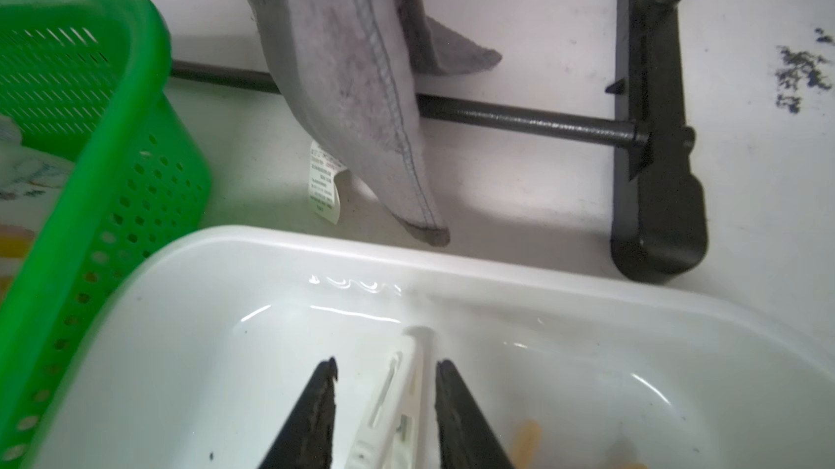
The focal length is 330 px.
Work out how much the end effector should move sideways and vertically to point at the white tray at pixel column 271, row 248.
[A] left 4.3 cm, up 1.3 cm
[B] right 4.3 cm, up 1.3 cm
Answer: [A] left 4.3 cm, up 1.3 cm
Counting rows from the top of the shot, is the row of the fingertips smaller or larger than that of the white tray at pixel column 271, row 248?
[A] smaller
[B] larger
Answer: [B] larger
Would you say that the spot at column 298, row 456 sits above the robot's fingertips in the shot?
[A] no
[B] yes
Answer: [A] no
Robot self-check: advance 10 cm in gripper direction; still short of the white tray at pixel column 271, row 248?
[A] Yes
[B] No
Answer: [B] No
